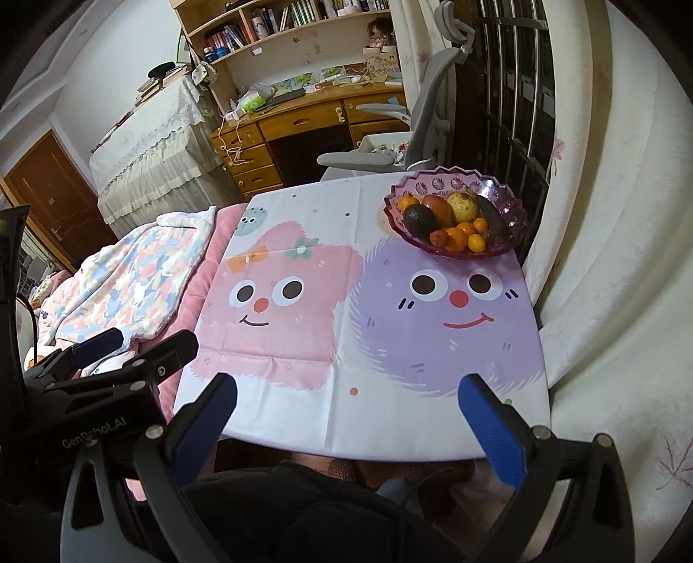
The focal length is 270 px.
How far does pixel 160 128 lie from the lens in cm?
116.3

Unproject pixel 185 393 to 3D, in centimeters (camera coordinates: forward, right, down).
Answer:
(43.5, -32.6, 19.0)

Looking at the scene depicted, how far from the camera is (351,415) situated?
35.8 centimetres

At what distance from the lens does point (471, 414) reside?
4.07 inches

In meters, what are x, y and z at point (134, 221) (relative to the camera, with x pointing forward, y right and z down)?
(1.660, -1.830, -0.657)

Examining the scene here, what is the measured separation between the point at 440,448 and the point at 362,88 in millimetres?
1480

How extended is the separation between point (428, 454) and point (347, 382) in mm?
162

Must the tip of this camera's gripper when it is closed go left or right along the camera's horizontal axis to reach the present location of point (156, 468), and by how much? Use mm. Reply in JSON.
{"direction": "left", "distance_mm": 57}

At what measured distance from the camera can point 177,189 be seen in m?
1.452

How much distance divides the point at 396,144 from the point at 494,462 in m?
1.219

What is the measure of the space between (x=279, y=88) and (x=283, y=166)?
0.651 metres

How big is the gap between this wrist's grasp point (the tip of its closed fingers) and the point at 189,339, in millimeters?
94

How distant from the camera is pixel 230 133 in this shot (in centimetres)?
121.8

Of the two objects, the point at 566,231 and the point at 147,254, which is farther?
the point at 147,254

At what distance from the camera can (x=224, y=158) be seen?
4.459ft

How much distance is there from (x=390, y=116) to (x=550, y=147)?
0.947m

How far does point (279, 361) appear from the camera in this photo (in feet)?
1.409

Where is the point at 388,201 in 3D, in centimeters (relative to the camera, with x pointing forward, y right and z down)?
(47.7, 7.8, -18.4)

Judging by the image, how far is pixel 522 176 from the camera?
56.7 centimetres

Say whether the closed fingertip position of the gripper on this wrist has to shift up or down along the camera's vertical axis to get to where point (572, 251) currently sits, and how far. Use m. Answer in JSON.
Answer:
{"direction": "up", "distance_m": 0.101}

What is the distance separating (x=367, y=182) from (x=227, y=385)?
2.128ft

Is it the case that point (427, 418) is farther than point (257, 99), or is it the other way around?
point (257, 99)

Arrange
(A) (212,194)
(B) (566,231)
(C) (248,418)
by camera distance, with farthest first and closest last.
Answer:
(A) (212,194), (C) (248,418), (B) (566,231)

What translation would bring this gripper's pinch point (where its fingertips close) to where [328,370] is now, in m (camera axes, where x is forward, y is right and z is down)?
(0.274, -0.032, 0.076)

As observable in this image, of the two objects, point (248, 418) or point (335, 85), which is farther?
point (335, 85)

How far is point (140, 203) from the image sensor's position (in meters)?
1.514

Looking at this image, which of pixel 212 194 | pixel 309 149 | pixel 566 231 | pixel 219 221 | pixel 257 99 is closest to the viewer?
pixel 566 231
